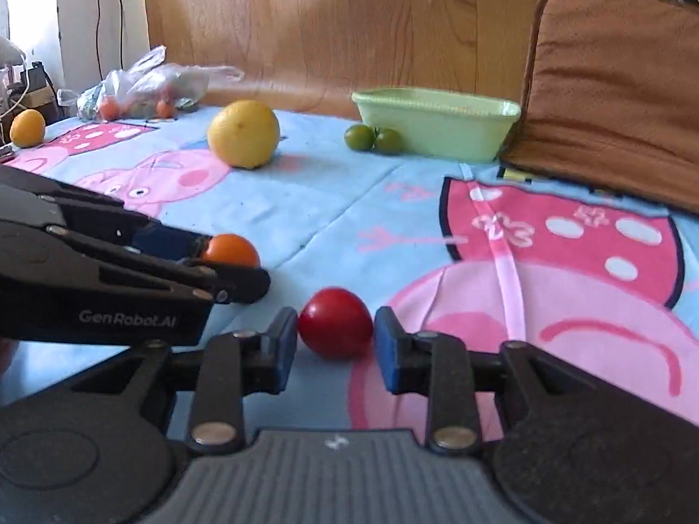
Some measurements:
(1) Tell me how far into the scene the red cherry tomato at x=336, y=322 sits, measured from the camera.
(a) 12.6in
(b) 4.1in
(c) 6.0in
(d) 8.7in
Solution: (c) 6.0in
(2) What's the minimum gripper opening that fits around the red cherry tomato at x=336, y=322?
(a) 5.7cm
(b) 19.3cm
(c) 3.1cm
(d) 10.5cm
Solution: (c) 3.1cm
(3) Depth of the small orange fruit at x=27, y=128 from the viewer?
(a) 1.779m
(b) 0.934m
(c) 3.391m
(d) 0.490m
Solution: (d) 0.490m
